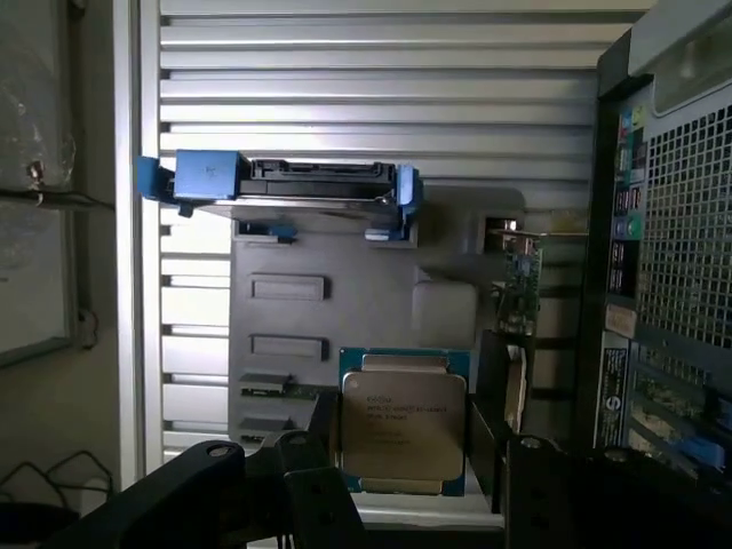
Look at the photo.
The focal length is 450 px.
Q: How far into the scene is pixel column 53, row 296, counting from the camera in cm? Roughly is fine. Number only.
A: 111
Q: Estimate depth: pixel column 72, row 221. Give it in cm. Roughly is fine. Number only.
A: 115
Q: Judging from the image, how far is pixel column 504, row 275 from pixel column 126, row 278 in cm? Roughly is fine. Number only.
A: 29
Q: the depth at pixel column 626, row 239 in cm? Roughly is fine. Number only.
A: 29
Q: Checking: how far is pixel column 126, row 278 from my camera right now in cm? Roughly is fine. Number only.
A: 36
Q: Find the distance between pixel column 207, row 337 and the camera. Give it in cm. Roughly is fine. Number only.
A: 36
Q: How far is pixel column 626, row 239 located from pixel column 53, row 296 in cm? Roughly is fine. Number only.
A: 125
